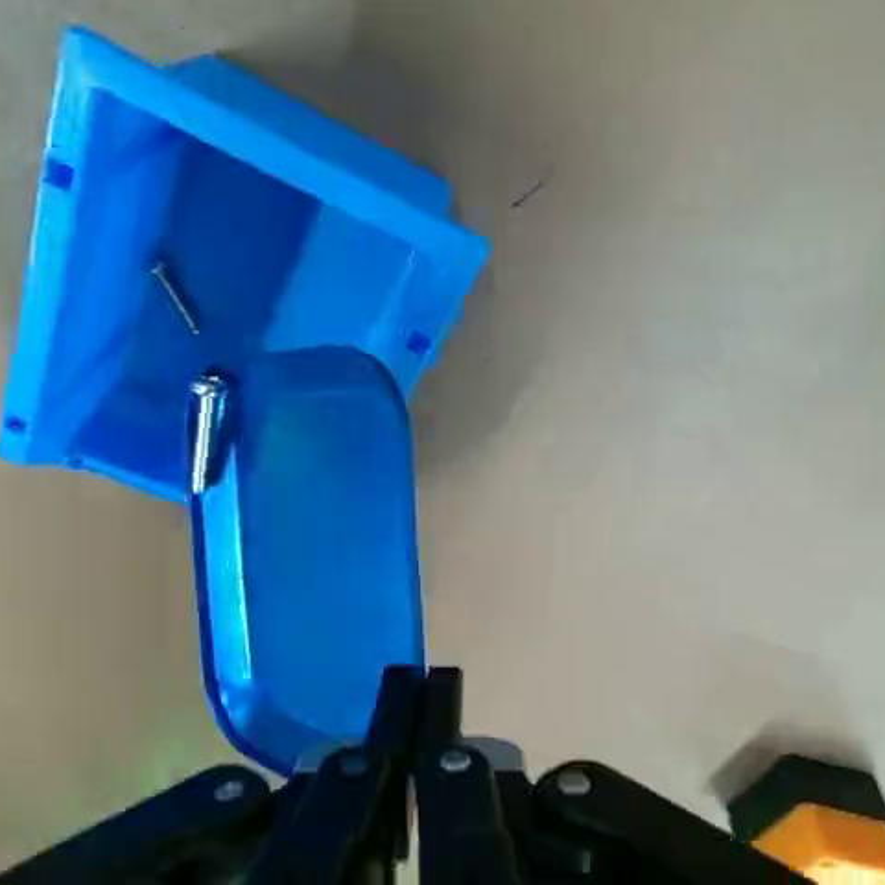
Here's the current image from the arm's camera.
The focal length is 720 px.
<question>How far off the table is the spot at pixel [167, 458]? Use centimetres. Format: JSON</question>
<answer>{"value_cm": 2.8}</answer>
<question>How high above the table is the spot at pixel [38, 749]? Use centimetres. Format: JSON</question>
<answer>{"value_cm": 0.0}</answer>
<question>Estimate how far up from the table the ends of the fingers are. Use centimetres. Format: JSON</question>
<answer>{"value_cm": 16.7}</answer>
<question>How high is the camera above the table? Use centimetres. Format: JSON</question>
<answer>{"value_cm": 26.2}</answer>
